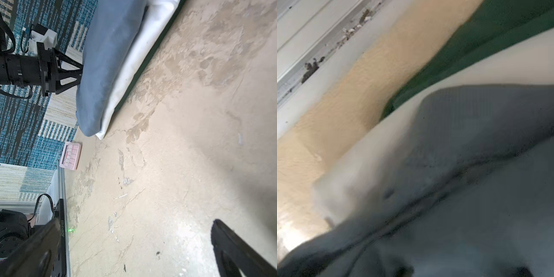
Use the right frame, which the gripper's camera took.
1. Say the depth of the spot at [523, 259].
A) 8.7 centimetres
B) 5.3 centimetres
A
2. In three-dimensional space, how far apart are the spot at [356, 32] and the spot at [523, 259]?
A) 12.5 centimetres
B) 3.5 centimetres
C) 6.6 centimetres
A
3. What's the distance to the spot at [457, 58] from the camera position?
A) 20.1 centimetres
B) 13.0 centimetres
B
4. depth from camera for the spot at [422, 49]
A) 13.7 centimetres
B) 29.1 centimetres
A
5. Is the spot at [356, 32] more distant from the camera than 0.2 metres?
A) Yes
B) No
B
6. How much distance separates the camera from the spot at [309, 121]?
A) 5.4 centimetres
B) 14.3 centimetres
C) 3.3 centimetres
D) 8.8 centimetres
B
